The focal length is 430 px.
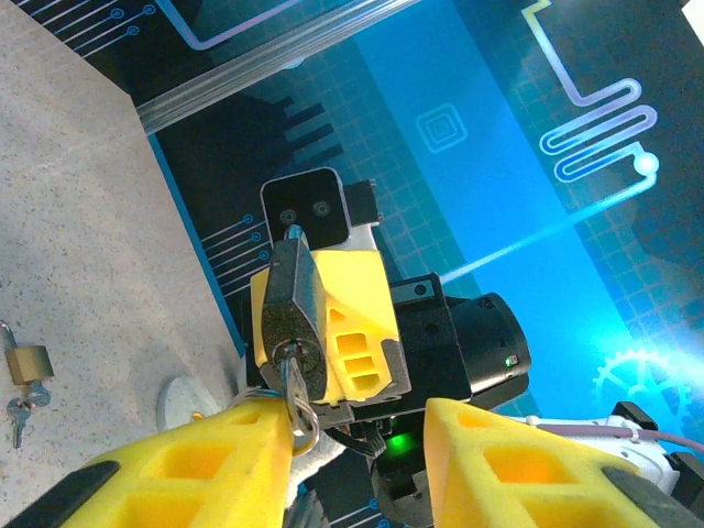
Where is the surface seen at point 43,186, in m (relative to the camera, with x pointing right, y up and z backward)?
(-0.298, 0.074, -0.409)

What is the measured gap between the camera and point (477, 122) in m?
0.76

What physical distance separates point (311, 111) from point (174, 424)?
1.906ft

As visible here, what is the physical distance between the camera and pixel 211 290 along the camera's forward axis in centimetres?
73.6

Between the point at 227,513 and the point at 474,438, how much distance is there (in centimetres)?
4.1

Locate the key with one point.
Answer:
(298, 406)

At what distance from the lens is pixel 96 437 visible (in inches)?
13.04

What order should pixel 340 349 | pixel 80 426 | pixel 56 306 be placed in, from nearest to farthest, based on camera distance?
pixel 340 349 → pixel 80 426 → pixel 56 306

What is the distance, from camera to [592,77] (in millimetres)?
746

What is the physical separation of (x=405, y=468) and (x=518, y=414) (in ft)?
1.72

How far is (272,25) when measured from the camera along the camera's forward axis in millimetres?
739

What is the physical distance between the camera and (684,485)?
0.32m

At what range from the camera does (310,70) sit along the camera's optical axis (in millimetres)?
794

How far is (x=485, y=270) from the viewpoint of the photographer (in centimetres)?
73.8

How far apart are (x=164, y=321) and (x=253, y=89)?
49.2 cm

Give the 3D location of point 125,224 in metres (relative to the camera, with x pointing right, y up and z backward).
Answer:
(-0.280, 0.048, -0.527)

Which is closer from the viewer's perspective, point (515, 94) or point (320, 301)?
point (320, 301)

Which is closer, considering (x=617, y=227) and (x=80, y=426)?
(x=80, y=426)

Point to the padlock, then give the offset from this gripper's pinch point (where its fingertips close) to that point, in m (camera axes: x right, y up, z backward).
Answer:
(292,314), offset (-0.014, 0.023, 0.001)
